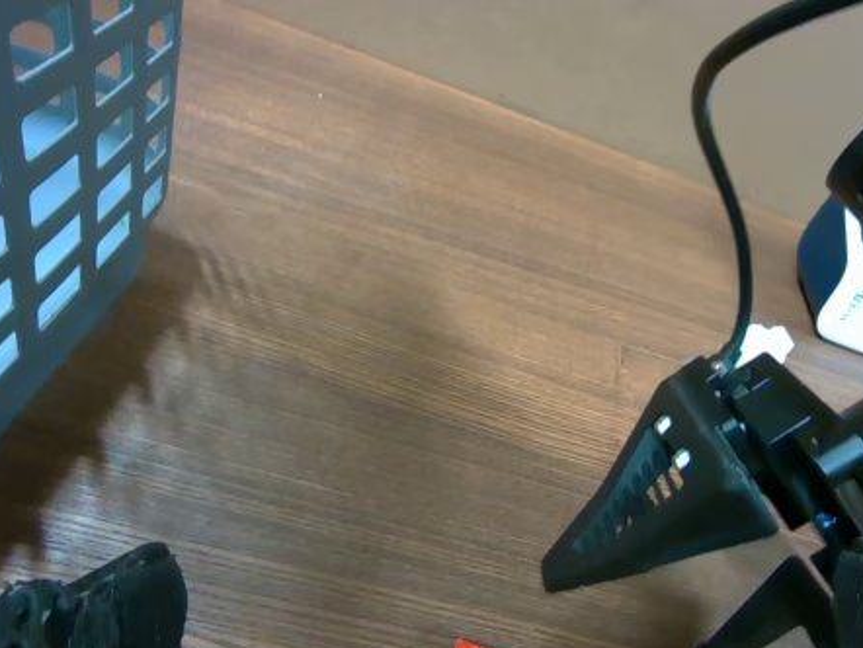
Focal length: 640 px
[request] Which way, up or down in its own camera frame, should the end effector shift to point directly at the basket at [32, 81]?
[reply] up
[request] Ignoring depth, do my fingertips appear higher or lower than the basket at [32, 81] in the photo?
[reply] lower
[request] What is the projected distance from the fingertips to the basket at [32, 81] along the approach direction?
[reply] 0.102m
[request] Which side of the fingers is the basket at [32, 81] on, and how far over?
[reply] 0.122m to the left
